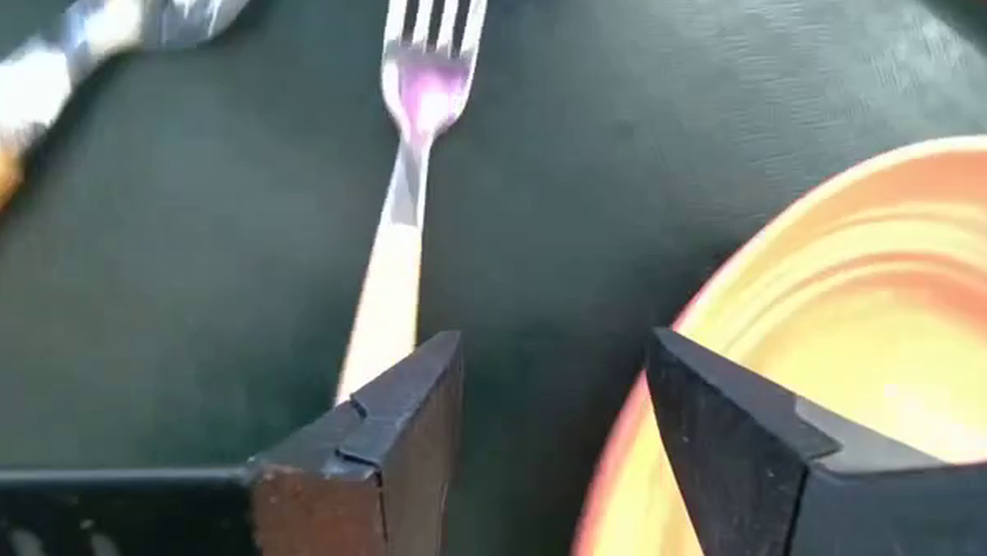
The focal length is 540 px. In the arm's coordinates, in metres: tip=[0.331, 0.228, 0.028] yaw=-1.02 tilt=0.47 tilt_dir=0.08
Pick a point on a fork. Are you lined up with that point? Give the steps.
Fork: at (429, 67)
Going straight down, the gripper lands at: (515, 336)
Gap right in the image ~ -0.024 m
Gap up in the image ~ 0.071 m
Image right, in the arm's axes = (cos(yaw), sin(yaw)) = (cos(-1.02), sin(-1.02)) = (0.523, -0.852)
Image up, in the arm's axes = (-sin(yaw), cos(yaw)) = (0.852, 0.523)
Move = gap right * image right + gap up * image up = -0.024 * (0.523, -0.852) + 0.071 * (0.852, 0.523) = (0.048, 0.058) m
New position = tip + move = (0.331, 0.228) + (0.048, 0.058) = (0.379, 0.286) m
Length of the move = sqrt(0.048**2 + 0.058**2) = 0.075 m
Lined up (within 0.02 m)? 0.075 >= 0.02, so no
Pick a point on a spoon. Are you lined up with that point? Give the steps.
Spoon: at (157, 4)
Going straight down, the gripper lands at: (515, 336)
Gap right in the image ~ -0.088 m
Gap up in the image ~ 0.079 m
Image right, in the arm's axes = (cos(yaw), sin(yaw)) = (cos(-1.02), sin(-1.02)) = (0.523, -0.852)
Image up, in the arm's axes = (-sin(yaw), cos(yaw)) = (0.852, 0.523)
Move = gap right * image right + gap up * image up = -0.088 * (0.523, -0.852) + 0.079 * (0.852, 0.523) = (0.021, 0.116) m
New position = tip + move = (0.331, 0.228) + (0.021, 0.116) = (0.352, 0.344) m
Length of the move = sqrt(0.021**2 + 0.116**2) = 0.118 m
Lined up (within 0.02 m)? 0.118 >= 0.02, so no
